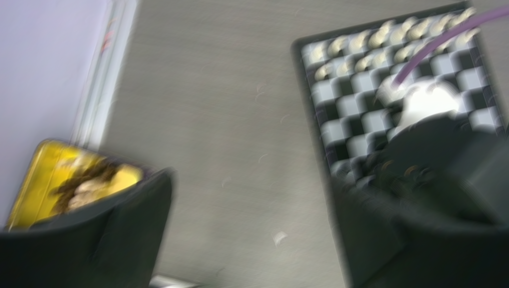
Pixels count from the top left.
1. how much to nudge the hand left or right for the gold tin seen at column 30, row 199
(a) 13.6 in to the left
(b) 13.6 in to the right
a
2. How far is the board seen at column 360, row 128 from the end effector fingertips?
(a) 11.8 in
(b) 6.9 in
a
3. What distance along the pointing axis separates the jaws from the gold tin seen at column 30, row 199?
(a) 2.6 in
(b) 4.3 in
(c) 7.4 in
b
